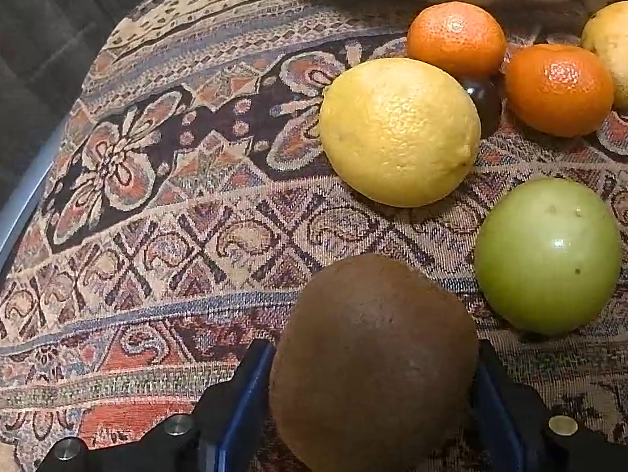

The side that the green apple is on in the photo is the right.
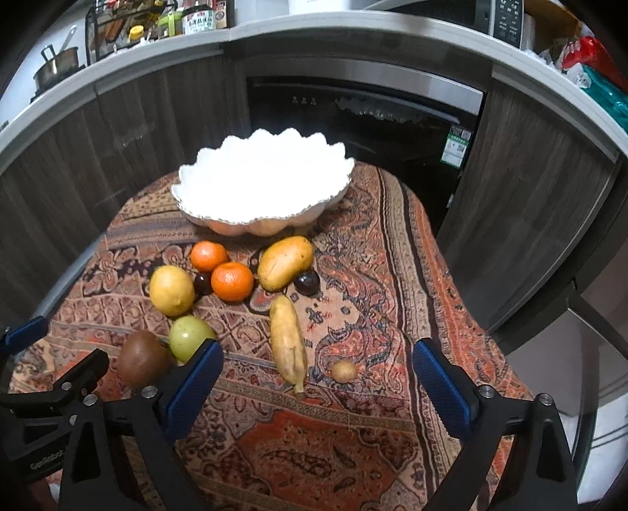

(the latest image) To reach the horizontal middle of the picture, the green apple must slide right.
